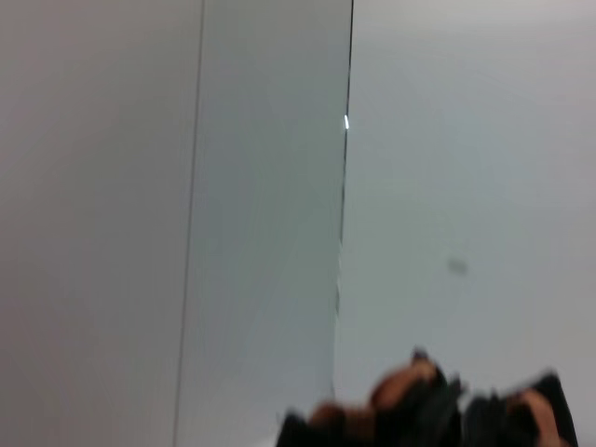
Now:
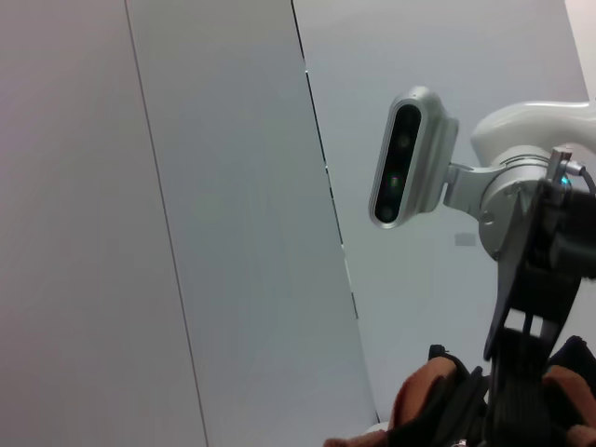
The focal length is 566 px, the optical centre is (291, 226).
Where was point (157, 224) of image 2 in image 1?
[181, 202]
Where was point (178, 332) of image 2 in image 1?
[175, 307]
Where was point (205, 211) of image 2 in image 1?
[226, 201]
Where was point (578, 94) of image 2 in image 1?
out of view
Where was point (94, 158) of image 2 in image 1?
[142, 127]
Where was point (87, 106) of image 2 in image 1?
[147, 78]
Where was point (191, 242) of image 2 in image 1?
[207, 227]
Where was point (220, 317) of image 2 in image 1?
[215, 303]
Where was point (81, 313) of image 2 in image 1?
[96, 267]
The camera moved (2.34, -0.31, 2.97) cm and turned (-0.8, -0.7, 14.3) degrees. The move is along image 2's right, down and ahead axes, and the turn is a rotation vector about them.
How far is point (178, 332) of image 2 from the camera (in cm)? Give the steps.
In image 1: (175, 307)
Lens distortion: small
Without the rotation = (175, 307) rotated by (0.8, 0.7, -14.3) degrees = (205, 324)
Shift in x = 205 - 178 = 27 px
Pixels from centre = 205 - 291 = -86 px
Depth = (focal length * move right - pixels from centre * move ahead) / shift = (566 * 2.34 - (-86) * 2.97) / 27 = (1324.44 - (-255.42)) / 27 = 1579.86 / 27 = 58.5 cm
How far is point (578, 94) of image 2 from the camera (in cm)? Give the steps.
In image 1: out of view, so can't triangulate
Estimated depth ~ 79.1 cm
